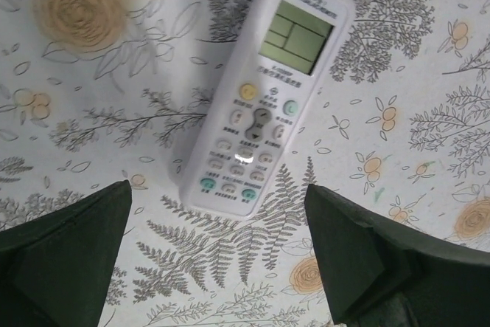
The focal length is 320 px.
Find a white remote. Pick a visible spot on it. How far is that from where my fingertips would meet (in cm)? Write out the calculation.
Where the fingertips would meet: at (216, 193), depth: about 14.9 cm
White remote: at (301, 15), depth: about 14.7 cm
Forward = object depth - fingertip depth = 14.7 - 14.9 = -0.2 cm
Right of the fingertips: about 3.9 cm
Down from the fingertips: about -8.3 cm
Straight-line distance = sqrt(forward^2 + right^2 + down^2) = sqrt((-0.2)^2 + 3.9^2 + (-8.3)^2) = 9.2 cm
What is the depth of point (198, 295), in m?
0.23
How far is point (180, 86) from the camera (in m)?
0.17
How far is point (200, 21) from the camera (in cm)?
15.8
